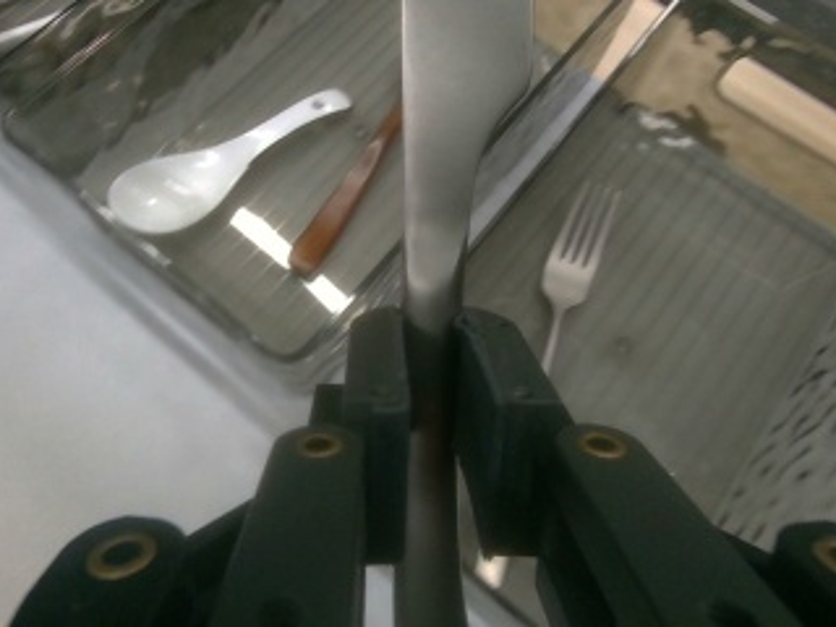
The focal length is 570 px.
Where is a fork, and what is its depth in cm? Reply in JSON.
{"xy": [583, 231], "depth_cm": 29.2}
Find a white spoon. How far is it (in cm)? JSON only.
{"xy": [168, 189], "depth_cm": 27.5}
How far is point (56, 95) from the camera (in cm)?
24.3
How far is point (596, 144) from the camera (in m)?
0.31
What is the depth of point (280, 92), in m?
0.32
